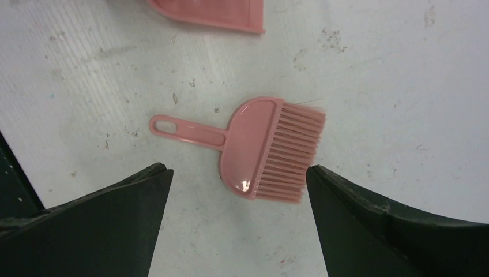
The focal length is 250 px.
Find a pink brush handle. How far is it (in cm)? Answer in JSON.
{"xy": [200, 135], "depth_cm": 27.2}
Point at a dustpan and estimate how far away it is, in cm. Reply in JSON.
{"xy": [236, 14], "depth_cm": 25.7}
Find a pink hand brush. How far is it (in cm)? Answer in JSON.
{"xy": [267, 142], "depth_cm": 29.0}
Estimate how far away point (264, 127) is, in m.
0.289
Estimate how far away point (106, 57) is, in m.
0.234
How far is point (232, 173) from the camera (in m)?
0.290
